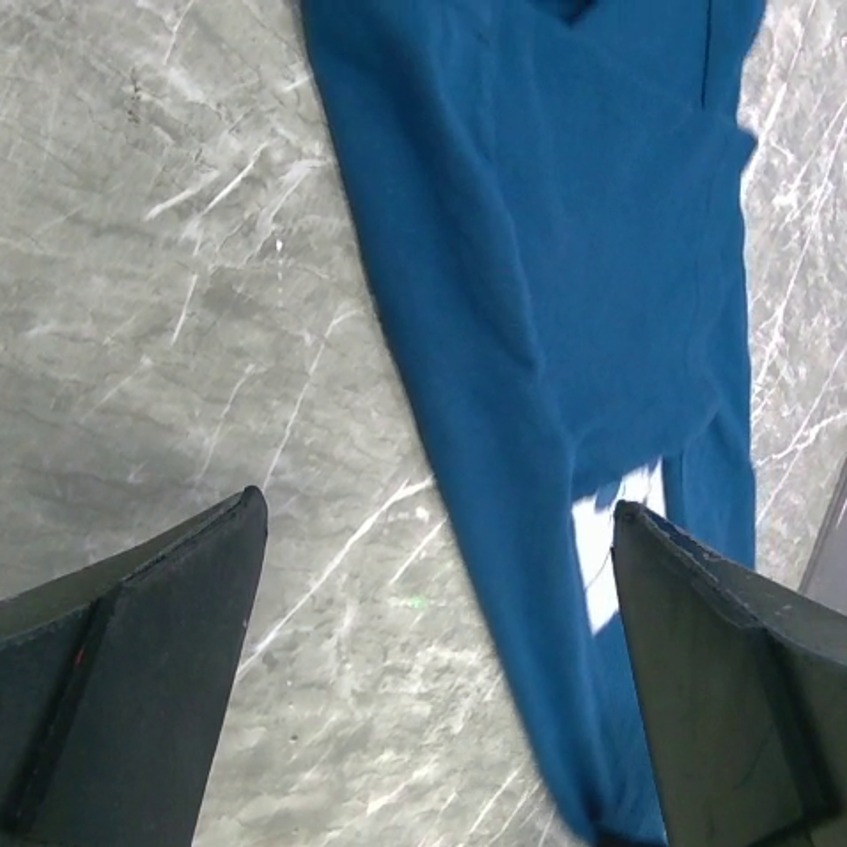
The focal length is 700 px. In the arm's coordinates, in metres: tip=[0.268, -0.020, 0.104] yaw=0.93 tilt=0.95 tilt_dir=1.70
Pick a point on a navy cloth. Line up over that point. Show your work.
Navy cloth: at (544, 155)
Spot straight below the gripper: (231, 424)
Gap right in the image ≈ 0.127 m
Gap up in the image ≈ 0.086 m
Image right, in the arm's axes = (cos(yaw), sin(yaw)) = (cos(0.93), sin(0.93)) = (0.598, 0.802)
Image up, in the arm's axes = (-sin(yaw), cos(yaw)) = (-0.802, 0.598)
Move = gap right · image right + gap up · image up = 0.127 · (0.598, 0.802) + 0.086 · (-0.802, 0.598) = (0.007, 0.153) m
New position = tip + move = (0.268, -0.020) + (0.007, 0.153) = (0.275, 0.133) m
Distance to move = √(0.007² + 0.153²) = 0.153 m
Lined up to begin with (within 0.02 m)? 0.153 ≥ 0.02, so no
